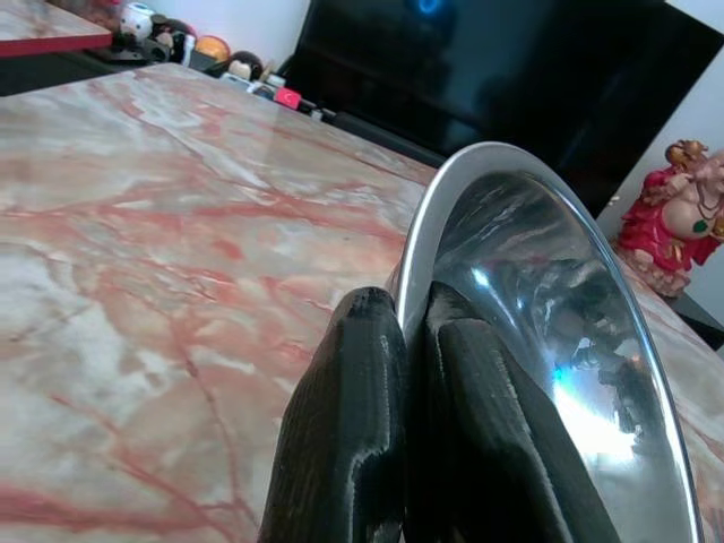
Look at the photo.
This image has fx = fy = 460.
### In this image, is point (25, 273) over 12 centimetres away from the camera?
yes

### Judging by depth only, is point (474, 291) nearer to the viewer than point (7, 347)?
yes

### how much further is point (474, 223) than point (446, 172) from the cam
about 5 centimetres

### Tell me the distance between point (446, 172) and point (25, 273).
about 26 centimetres

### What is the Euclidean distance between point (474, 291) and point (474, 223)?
about 3 centimetres

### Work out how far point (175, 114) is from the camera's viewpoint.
about 56 centimetres

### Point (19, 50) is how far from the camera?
about 58 centimetres

